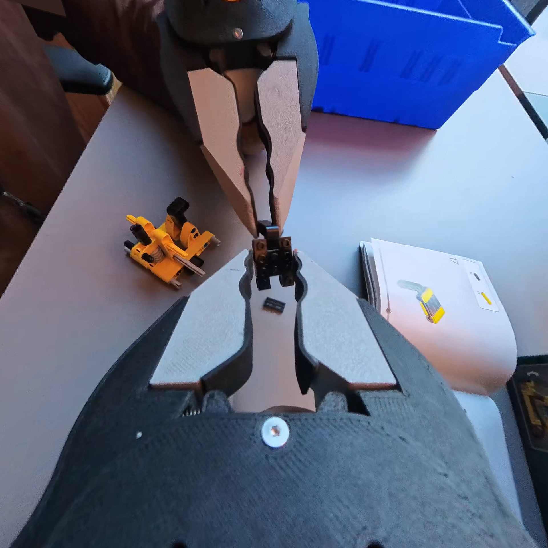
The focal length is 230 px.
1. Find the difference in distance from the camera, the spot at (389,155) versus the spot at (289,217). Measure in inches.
2.2
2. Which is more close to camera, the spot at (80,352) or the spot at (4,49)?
spot at (80,352)
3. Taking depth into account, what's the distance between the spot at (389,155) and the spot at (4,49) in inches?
14.5
